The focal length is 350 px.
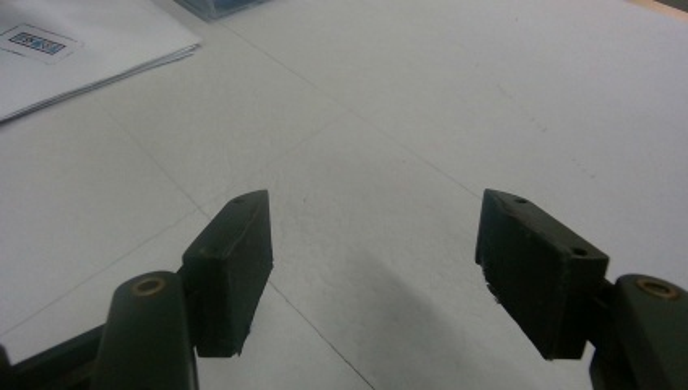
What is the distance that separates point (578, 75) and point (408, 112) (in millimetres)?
135

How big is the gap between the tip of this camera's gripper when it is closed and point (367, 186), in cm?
4.7

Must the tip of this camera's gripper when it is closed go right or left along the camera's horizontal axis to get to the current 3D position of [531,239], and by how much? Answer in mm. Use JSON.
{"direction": "right", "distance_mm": 32}

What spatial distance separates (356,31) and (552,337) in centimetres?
22.0

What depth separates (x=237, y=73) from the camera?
0.649 feet

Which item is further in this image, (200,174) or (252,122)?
(252,122)

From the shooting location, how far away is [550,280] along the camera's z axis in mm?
70

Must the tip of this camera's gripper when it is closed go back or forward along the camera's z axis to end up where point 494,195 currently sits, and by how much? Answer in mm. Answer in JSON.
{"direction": "back", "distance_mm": 19}

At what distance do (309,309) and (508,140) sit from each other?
138mm

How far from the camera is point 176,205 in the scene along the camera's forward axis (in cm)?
14.3

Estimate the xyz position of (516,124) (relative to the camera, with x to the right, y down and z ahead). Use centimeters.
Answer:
(9.7, -3.9, 19.7)

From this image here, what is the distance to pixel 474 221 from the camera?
15.3 cm

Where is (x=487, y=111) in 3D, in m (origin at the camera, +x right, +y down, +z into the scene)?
(0.082, -0.047, 0.201)

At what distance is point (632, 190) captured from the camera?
0.176m

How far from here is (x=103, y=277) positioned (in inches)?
4.83

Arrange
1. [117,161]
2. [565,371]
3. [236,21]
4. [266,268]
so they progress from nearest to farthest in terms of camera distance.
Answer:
[266,268], [565,371], [117,161], [236,21]

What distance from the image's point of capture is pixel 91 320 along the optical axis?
0.373 feet

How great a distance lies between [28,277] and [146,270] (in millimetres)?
38

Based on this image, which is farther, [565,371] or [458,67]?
[458,67]

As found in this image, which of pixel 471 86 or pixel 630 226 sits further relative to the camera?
pixel 471 86

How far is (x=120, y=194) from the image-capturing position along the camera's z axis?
144 mm

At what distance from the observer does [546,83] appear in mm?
225

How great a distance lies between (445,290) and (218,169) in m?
0.108

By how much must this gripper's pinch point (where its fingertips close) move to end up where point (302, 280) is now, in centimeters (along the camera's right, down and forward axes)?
(-2.4, 2.5, 1.7)

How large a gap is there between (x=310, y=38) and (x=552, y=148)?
158 mm

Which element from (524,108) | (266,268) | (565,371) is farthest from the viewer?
(524,108)

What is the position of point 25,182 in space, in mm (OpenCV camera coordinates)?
(-129, -5, 142)
